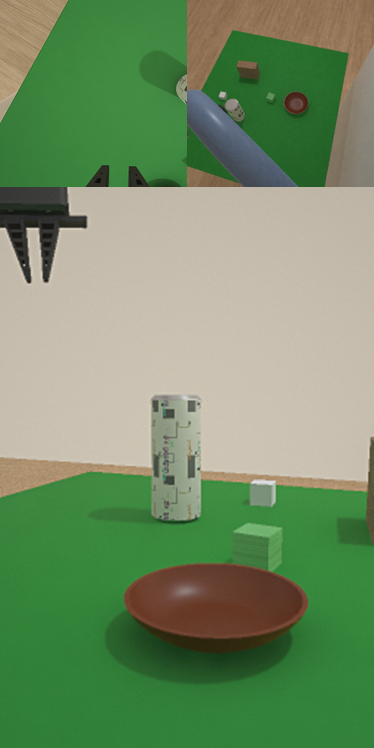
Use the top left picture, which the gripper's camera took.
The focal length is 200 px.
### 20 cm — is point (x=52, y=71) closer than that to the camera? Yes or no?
no

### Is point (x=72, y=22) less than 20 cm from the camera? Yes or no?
no

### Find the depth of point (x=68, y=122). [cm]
roughly 38.8 cm

